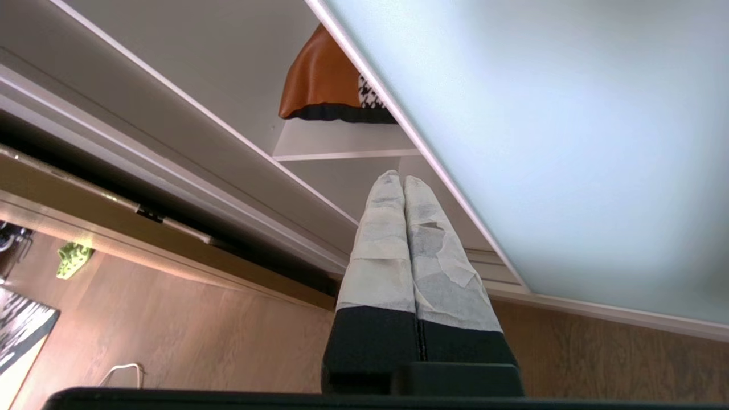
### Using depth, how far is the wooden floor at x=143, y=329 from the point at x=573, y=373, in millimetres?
Approximately 1676 millimetres

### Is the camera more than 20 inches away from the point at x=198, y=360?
Yep

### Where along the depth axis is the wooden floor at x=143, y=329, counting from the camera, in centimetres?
Approximately 162.3 centimetres

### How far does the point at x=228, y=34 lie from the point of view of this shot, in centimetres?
Approximately 64.7 centimetres

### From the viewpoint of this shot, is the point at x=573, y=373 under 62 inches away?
Yep

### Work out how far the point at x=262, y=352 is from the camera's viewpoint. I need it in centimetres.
Approximately 122.1 centimetres

